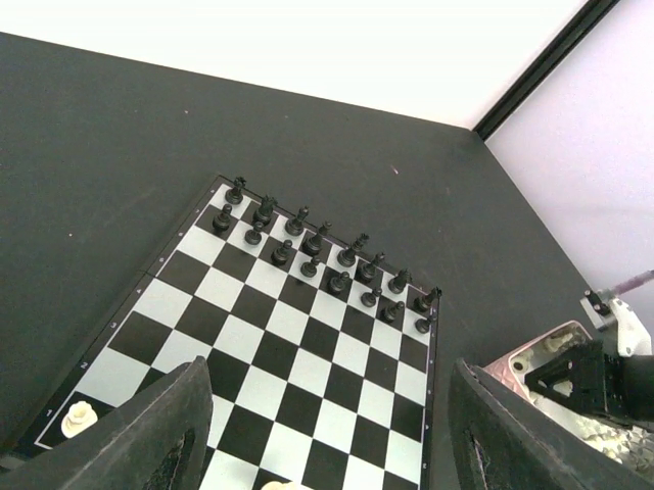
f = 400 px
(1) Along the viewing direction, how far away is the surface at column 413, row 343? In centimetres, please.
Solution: Roughly 39.1 centimetres.
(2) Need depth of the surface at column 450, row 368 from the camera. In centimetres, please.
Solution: 41.5 centimetres, roughly.
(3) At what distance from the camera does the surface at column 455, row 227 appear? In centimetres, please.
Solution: Close to 57.7 centimetres.
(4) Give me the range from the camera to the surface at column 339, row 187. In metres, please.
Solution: The surface at column 339, row 187 sits about 0.508 metres away.
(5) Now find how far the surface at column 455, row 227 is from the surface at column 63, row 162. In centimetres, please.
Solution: It's about 47.6 centimetres.
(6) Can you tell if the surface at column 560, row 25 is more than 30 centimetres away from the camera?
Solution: yep
